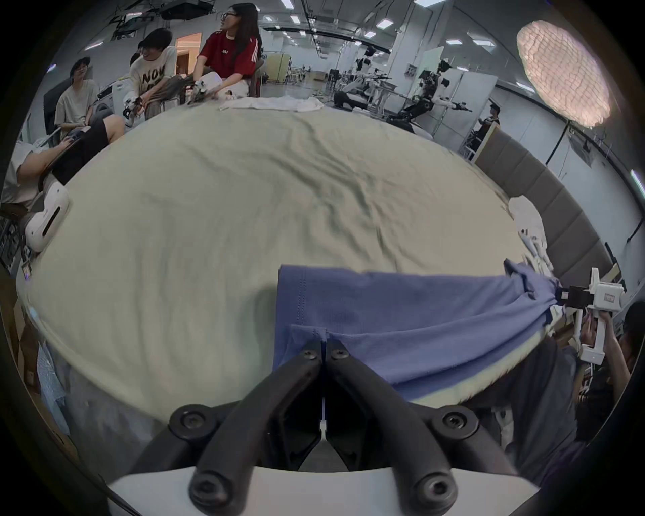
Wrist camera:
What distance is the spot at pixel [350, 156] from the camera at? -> 388mm
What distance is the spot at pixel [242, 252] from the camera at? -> 190mm
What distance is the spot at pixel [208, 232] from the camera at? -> 195mm
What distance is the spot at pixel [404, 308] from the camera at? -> 165mm
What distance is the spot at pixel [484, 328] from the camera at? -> 170mm
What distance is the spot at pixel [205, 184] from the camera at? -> 240mm
